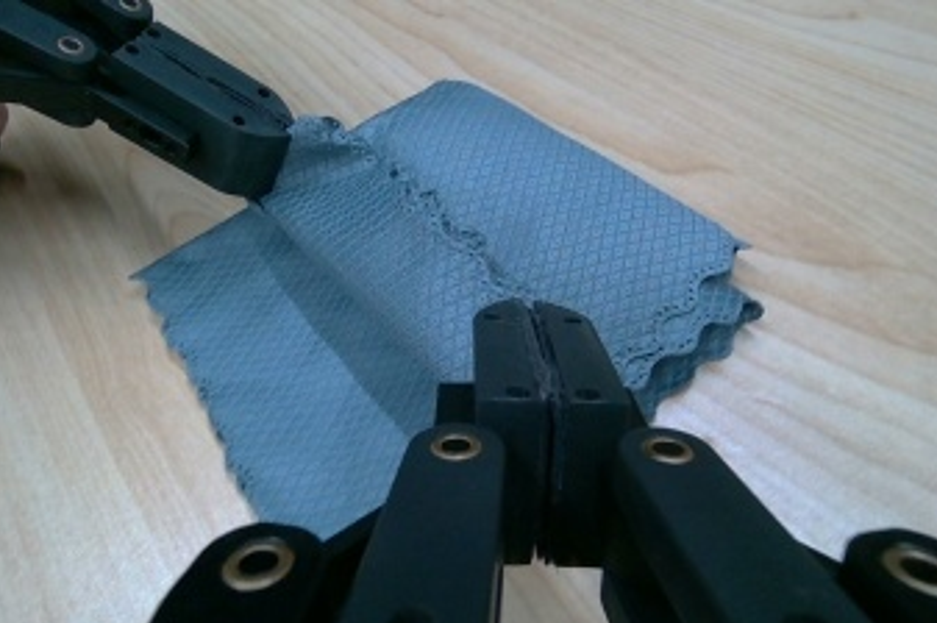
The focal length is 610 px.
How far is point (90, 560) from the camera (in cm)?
12.9
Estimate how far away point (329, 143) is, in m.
0.14
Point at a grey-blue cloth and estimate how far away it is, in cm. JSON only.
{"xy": [440, 212], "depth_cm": 13.2}
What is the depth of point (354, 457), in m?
0.12
